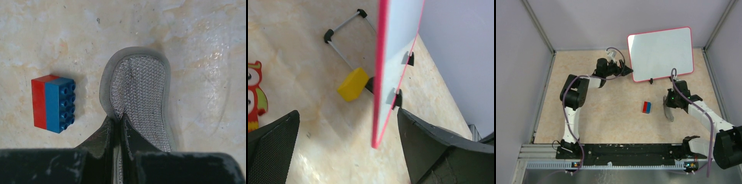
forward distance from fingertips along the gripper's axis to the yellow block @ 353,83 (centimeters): 8.4
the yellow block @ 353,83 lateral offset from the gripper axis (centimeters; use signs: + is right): 0.8
